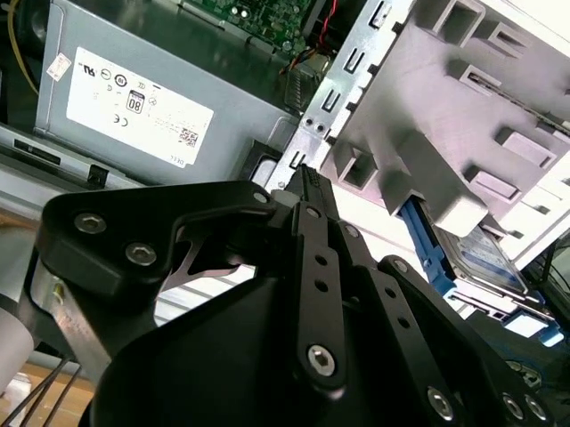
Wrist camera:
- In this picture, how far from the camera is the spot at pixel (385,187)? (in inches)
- approx. 15.4 inches
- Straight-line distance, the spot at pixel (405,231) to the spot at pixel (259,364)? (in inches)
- approx. 15.4 inches
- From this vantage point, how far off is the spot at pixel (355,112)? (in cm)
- approx. 34.8 centimeters
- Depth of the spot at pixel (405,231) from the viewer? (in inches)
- approx. 16.8 inches
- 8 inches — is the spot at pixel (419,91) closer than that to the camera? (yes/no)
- no
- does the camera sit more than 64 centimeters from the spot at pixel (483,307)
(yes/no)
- no
